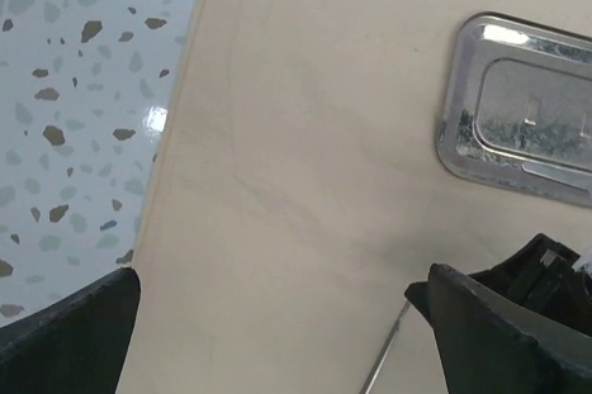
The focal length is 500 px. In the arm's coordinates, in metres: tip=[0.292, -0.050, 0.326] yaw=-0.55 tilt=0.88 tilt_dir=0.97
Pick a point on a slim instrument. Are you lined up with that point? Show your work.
Slim instrument: pixel (373, 379)
Going straight down, the gripper lands at: (273, 229)
Gap right in the picture ~ 0.096 m
Gap up in the picture ~ -0.141 m
Picture right, in the arm's axes = (cos(yaw), sin(yaw)) = (cos(-0.55), sin(-0.55)) = (0.853, -0.523)
Picture up, in the arm's axes = (-sin(yaw), cos(yaw)) = (0.523, 0.853)
Move = gap right * picture right + gap up * picture up = 0.096 * (0.853, -0.523) + (-0.141) * (0.523, 0.853) = (0.008, -0.170) m
Goal = tip + move = (0.292, -0.050) + (0.008, -0.170) = (0.300, -0.220) m
Distance to move = sqrt(0.008**2 + (-0.170)**2) = 0.170 m
Lined up (within 0.02 m)? 0.170 >= 0.02, so no
